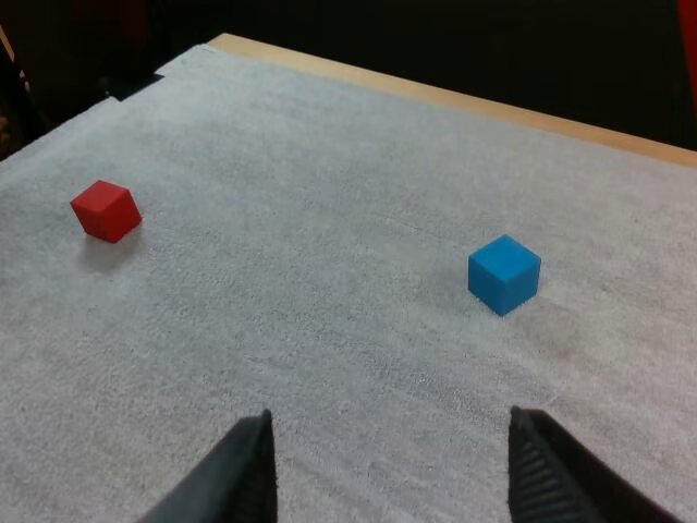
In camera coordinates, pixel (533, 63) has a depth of 90 centimeters.
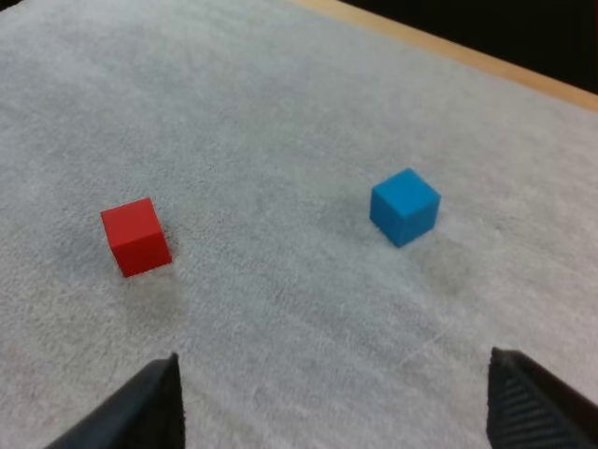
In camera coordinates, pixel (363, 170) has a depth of 53 centimeters.
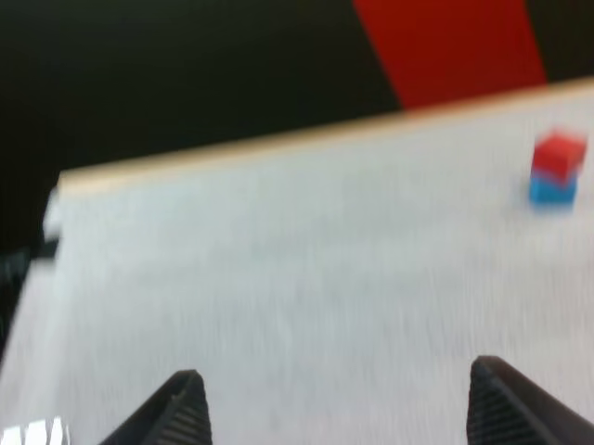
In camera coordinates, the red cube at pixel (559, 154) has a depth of 58 centimeters.
